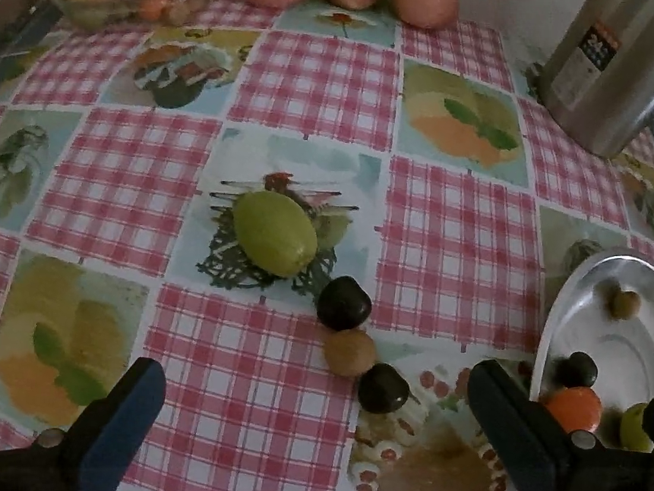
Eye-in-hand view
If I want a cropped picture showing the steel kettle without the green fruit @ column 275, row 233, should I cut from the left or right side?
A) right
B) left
B)
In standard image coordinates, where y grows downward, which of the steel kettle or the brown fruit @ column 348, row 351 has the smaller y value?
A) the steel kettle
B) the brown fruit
A)
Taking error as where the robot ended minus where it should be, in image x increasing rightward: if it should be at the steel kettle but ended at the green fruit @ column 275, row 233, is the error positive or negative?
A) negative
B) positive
A)
